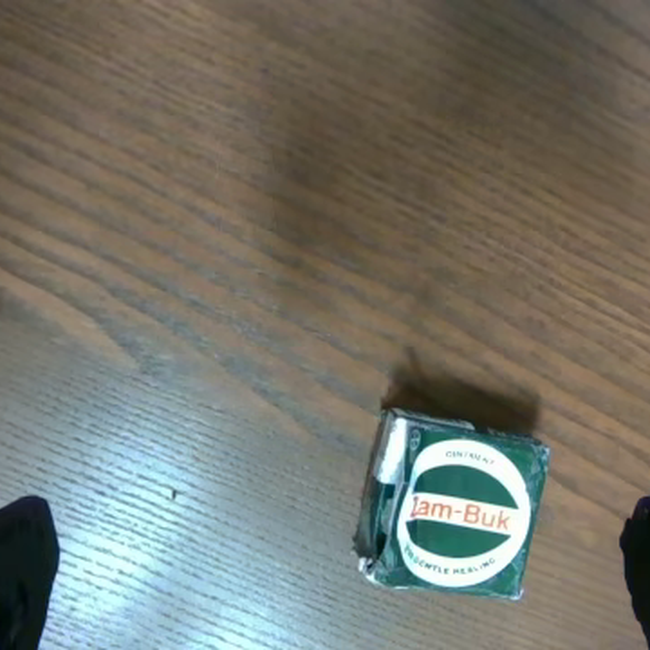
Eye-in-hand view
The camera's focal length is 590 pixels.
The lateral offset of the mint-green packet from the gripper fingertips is 1.7 in to the right.
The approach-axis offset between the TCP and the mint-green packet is 3.8 in.
